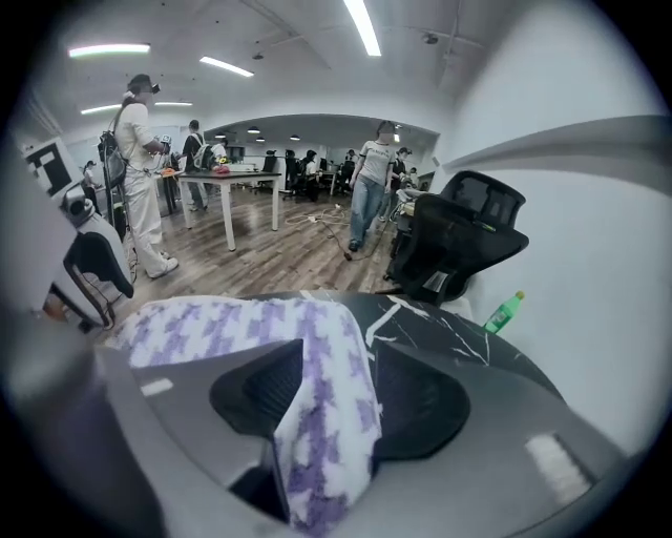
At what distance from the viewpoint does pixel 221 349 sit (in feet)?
0.437

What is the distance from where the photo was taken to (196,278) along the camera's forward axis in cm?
107.3

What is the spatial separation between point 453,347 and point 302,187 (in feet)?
14.331

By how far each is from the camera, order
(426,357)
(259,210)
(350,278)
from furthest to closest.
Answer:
(259,210) → (350,278) → (426,357)

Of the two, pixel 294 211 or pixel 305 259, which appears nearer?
pixel 305 259

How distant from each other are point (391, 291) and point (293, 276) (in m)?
0.857

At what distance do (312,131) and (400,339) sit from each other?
17.827ft

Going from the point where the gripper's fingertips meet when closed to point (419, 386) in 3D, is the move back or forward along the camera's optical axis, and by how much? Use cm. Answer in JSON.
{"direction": "back", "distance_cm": 4.8}

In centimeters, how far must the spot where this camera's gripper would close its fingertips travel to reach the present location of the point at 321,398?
7.4

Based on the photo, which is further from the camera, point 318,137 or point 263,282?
point 318,137

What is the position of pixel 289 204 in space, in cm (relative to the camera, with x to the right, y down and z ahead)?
(-117.0, -134.5, 333.9)

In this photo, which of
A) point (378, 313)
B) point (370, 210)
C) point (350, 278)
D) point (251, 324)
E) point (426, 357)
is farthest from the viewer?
point (370, 210)

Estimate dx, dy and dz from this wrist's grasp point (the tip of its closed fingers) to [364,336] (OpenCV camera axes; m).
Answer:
(0.038, 0.042, 0.089)

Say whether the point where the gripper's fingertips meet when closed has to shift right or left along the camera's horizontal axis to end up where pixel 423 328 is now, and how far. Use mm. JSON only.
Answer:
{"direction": "right", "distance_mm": 135}

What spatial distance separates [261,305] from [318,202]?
4.088 m

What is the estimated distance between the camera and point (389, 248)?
2.271m

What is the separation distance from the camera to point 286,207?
10.201ft

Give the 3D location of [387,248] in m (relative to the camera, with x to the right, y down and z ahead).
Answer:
(0.686, -0.230, 2.268)

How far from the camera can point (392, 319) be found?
0.745 ft

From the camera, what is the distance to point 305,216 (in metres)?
2.791

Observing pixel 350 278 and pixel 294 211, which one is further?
pixel 294 211

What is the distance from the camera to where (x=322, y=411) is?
0.111 meters

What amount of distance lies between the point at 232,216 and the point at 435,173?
401.0 cm

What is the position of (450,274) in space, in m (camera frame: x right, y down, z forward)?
(0.581, 0.057, 0.741)

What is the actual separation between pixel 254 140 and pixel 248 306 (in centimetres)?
624.9

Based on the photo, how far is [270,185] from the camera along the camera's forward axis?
4122 millimetres

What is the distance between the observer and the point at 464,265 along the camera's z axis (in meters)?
0.668
